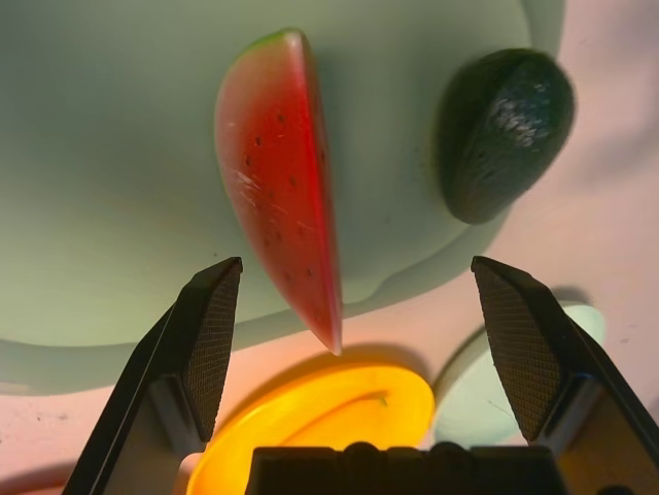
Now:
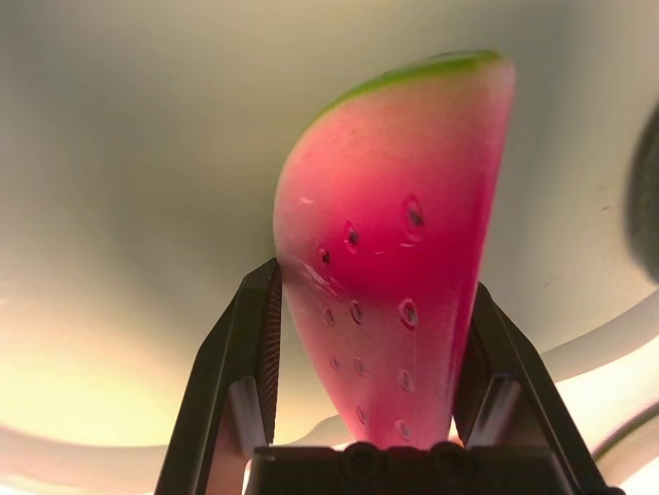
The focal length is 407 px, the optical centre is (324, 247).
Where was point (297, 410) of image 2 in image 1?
hidden
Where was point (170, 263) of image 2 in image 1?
[112, 198]
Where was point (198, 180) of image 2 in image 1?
[134, 133]
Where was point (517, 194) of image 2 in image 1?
[369, 148]
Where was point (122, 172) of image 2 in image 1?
[74, 125]
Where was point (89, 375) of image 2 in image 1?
[43, 294]
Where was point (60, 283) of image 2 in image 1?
[20, 213]
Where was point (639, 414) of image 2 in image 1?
[479, 322]
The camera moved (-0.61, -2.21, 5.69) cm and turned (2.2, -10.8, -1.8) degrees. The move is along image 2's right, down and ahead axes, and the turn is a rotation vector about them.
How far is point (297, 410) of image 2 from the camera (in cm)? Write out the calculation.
Same point in image 1: hidden, so can't triangulate
Estimated depth ≈ 18.2 cm
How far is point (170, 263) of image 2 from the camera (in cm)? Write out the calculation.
Same point in image 1: (112, 198)
Lens distortion: small
Corrected for the turn = (112, 198) rotated by (-2.2, 10.8, 1.8) degrees = (204, 212)
Parallax in y = 212 − 263 = -51 px
Pixels from centre = 212 − 247 = -35 px
Depth = (focal length × move down − pixels from centre × move ahead) ÷ parallax = (407 × (-2.21) − (-35) × 5.69) ÷ (-51) = (-899.47 − (-199.15)) ÷ (-51) = -700.32 ÷ (-51) = 13.7 cm
